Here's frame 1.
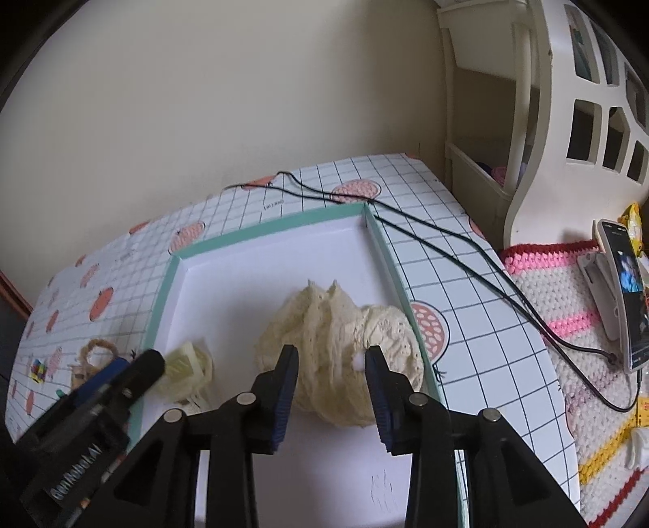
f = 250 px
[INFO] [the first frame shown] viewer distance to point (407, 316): 6.4 inches
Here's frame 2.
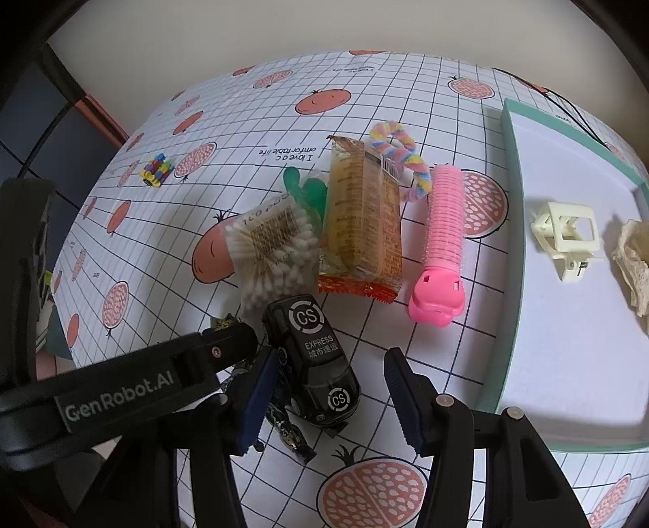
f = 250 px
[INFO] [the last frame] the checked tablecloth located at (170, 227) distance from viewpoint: 9.0 inches
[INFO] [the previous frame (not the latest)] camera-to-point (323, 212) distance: 9.9 inches
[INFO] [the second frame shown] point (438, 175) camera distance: 5.6 inches
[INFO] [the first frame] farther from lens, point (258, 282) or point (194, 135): point (194, 135)
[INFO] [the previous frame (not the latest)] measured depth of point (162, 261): 12.1 inches
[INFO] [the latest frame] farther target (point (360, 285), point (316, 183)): point (316, 183)
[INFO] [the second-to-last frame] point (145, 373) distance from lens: 4.2 inches
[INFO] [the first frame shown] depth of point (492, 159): 15.2 inches
